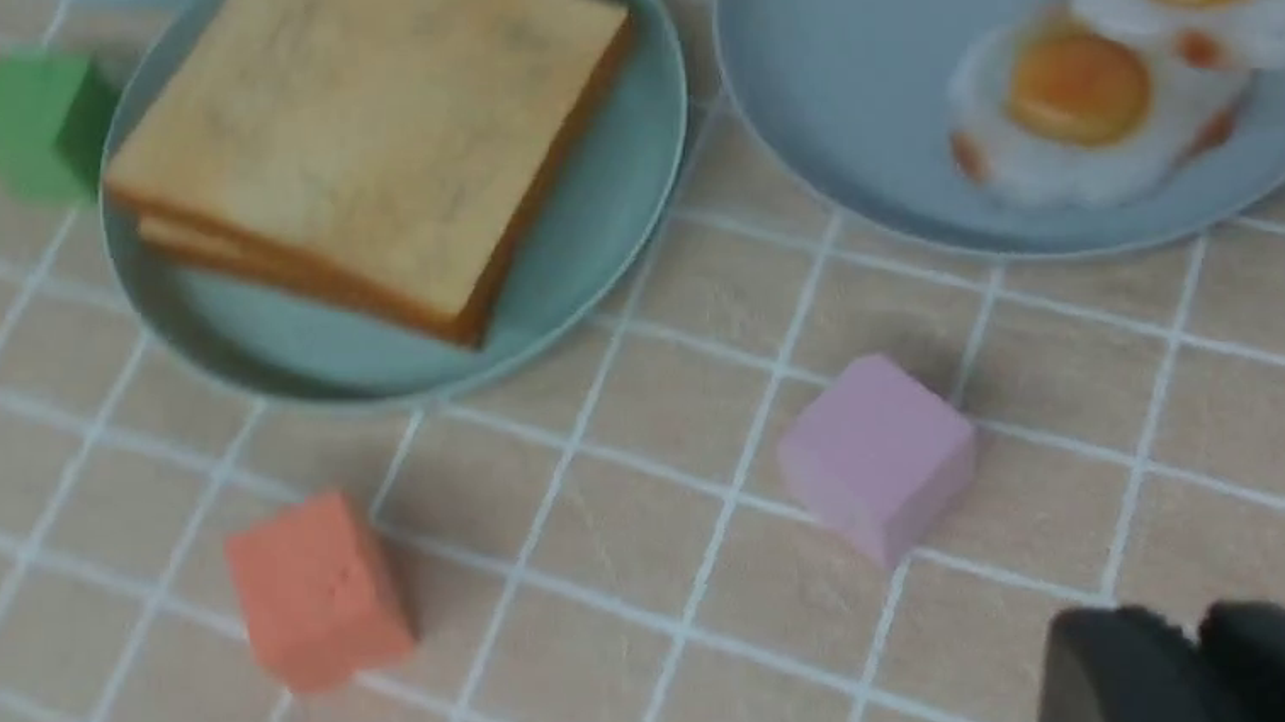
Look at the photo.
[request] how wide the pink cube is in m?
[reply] 0.043
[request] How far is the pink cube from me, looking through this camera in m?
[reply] 0.378
